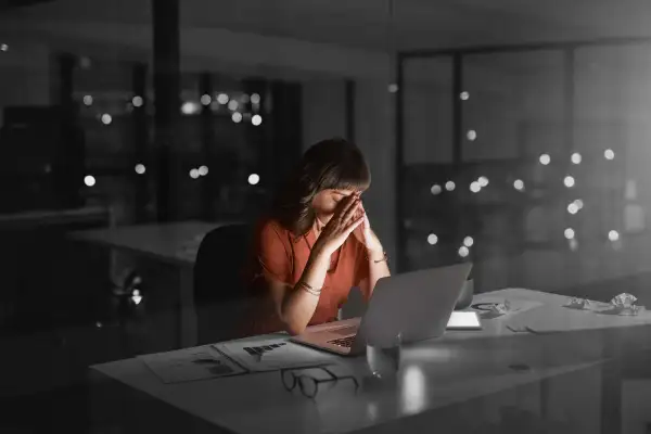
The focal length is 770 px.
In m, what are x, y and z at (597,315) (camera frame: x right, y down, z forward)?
(0.67, 0.24, 1.91)

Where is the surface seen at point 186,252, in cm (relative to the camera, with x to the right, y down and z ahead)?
(-49, 12, 271)

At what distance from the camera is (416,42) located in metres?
4.41

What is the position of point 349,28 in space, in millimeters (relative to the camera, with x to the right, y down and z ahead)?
(135, -1044, 4273)

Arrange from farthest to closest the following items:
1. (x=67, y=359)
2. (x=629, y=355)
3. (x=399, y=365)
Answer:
(x=67, y=359)
(x=629, y=355)
(x=399, y=365)

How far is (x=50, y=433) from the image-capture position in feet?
9.13

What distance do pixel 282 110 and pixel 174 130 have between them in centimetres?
63

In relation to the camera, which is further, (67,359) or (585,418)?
(67,359)

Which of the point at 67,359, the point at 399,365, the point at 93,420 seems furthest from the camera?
the point at 67,359

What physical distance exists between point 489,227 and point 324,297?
2.83 metres

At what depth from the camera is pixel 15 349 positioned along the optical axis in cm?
327

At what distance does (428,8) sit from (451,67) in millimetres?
366

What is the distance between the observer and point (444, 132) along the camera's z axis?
448 centimetres

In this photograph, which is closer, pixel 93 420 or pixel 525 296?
pixel 525 296

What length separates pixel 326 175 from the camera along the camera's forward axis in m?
2.01

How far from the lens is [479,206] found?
4660 millimetres

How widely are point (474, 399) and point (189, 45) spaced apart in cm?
282

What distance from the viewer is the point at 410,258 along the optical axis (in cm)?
451

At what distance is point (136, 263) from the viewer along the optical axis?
11.3ft

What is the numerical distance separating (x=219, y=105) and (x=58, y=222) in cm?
109

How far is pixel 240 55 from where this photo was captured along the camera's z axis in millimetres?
3896

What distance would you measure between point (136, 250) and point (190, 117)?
3.84 feet

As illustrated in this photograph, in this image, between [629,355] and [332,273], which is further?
[332,273]
